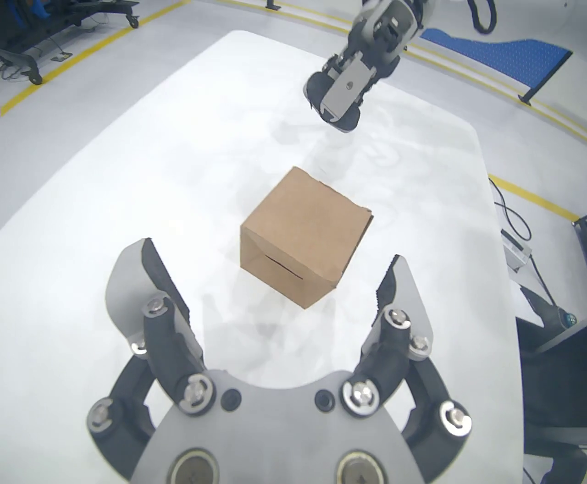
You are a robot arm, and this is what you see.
* **proximity winner the spot at pixel (276, 219) vs the spot at pixel (92, 100):** the spot at pixel (276, 219)
* **distance between the spot at pixel (340, 73) and the spot at pixel (492, 48):** 312.5 cm
* **distance from camera to the spot at pixel (492, 48):** 184.7 cm
* **distance between the spot at pixel (521, 250) and the spot at pixel (299, 156):** 152.9 cm
